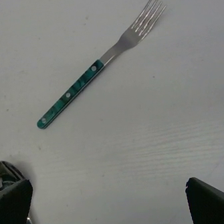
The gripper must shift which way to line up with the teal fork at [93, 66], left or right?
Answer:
My answer: left.
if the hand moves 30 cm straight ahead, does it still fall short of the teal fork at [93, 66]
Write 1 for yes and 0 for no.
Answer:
0
